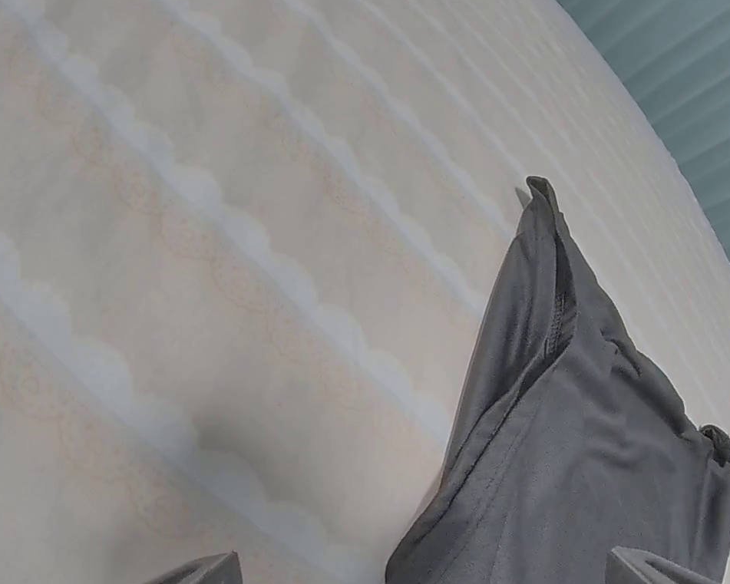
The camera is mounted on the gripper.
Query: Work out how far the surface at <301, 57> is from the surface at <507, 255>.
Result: roughly 0.173 meters
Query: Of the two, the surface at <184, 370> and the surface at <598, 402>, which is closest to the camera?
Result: the surface at <184, 370>
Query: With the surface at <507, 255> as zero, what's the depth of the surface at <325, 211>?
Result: roughly -0.056 meters
